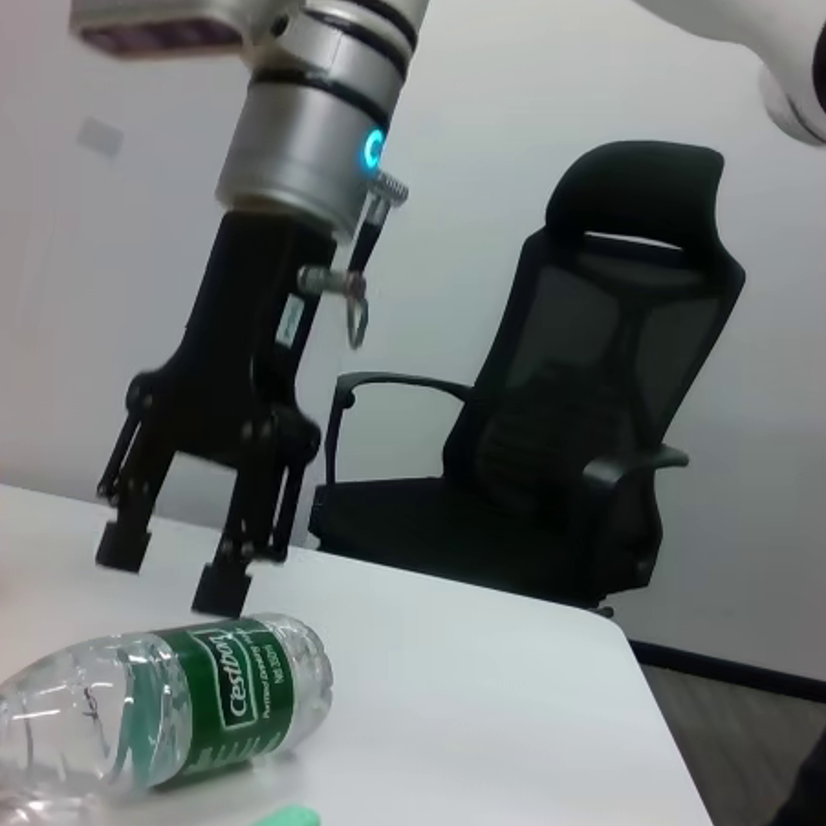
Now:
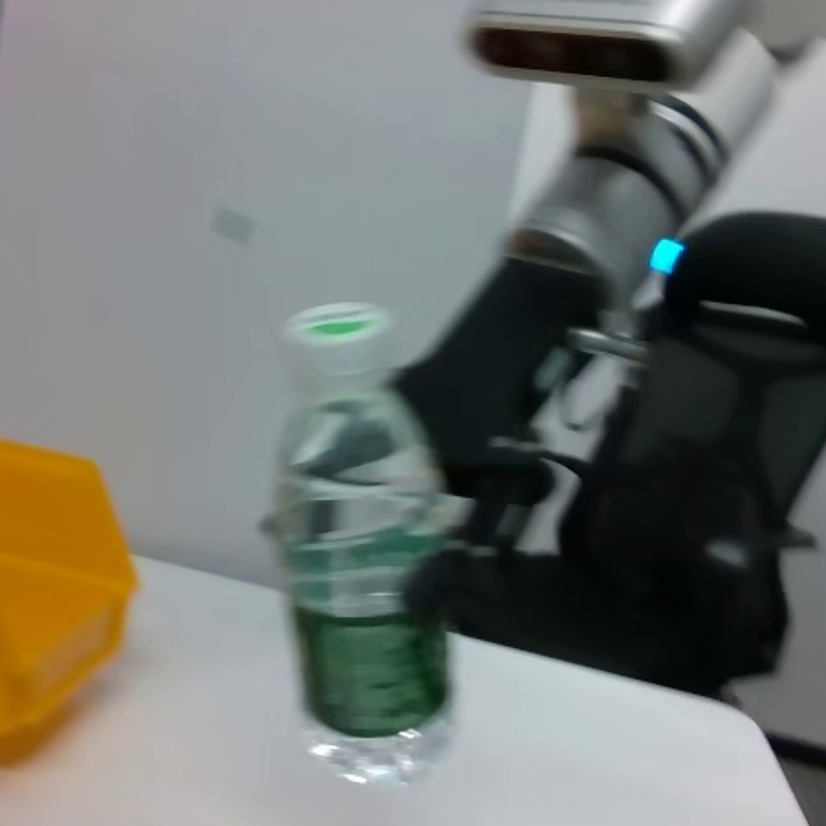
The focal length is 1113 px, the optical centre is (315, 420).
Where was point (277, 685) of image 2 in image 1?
[142, 609]
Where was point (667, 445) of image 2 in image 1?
[549, 371]
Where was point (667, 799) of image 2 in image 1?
[526, 707]
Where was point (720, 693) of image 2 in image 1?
[597, 606]
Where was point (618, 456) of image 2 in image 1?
[502, 383]
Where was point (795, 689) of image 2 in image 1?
[668, 603]
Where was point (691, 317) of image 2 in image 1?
[576, 247]
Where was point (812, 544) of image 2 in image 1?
[686, 463]
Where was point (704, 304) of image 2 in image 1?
[588, 235]
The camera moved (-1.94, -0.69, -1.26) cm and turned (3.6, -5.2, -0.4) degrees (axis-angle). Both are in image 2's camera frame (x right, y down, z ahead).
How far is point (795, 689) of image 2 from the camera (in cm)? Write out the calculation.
In image 1: (668, 603)
Lens distortion: small
With the camera's turn undone = (668, 603) rotated by (-3.6, 5.2, 0.4) degrees = (787, 686)
Parallax in x = 787 - 795 = -8 px, too small to triangulate
Depth by eye: about 275.1 cm
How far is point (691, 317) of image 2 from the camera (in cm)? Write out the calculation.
In image 1: (576, 247)
Lens distortion: small
With the camera's turn undone = (576, 247) rotated by (-3.6, 5.2, 0.4) degrees = (684, 317)
Parallax in x = 684 - 691 = -7 px, too small to triangulate
Depth by eye: about 227.9 cm
